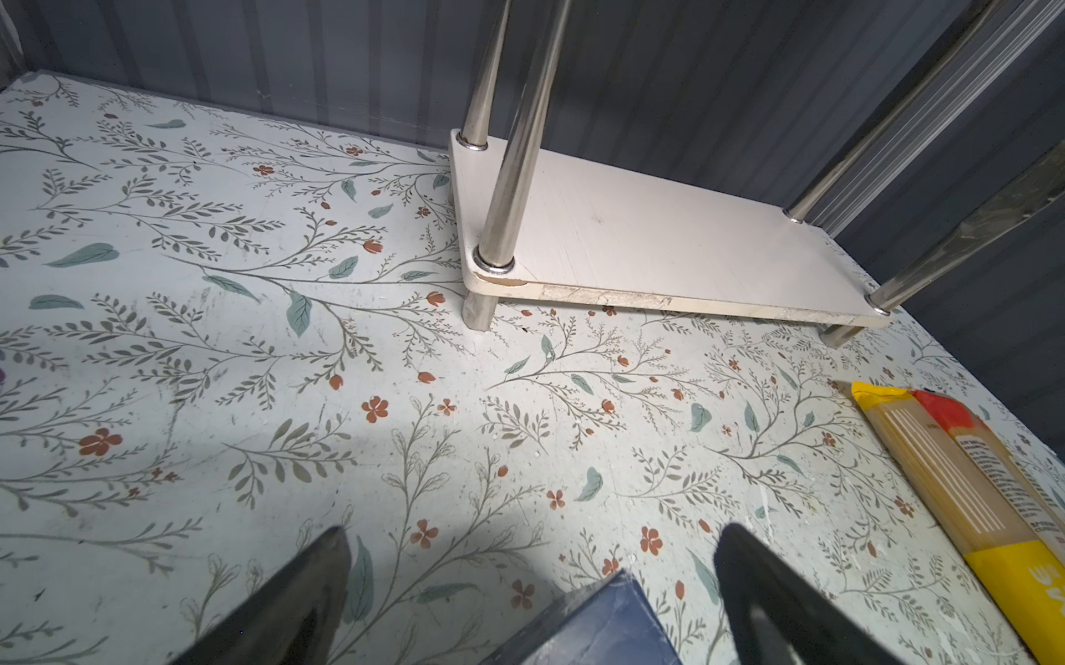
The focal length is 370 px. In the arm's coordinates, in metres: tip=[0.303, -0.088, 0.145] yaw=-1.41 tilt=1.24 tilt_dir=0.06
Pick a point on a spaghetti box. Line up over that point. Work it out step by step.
Spaghetti box: at (601, 624)
Spot straight below the gripper: (454, 631)
Offset right in the picture ≈ 0.046 m
Offset up in the picture ≈ -0.005 m
Picture right, in the arm's axes = (cos(yaw), sin(yaw)) = (cos(-1.41), sin(-1.41)) = (0.160, -0.987)
Picture up, in the arm's axes = (-sin(yaw), cos(yaw)) = (0.987, 0.160)
Move = offset right × picture right + offset up × picture up = 0.046 × (0.160, -0.987) + (-0.005) × (0.987, 0.160) = (0.002, -0.046) m
Target = tip + move = (0.303, -0.088) + (0.002, -0.046) = (0.305, -0.134) m
Distance to move = √(0.002² + (-0.046)²) = 0.046 m
Lined up before the move (within 0.02 m)? 0.046 ≥ 0.02, so no
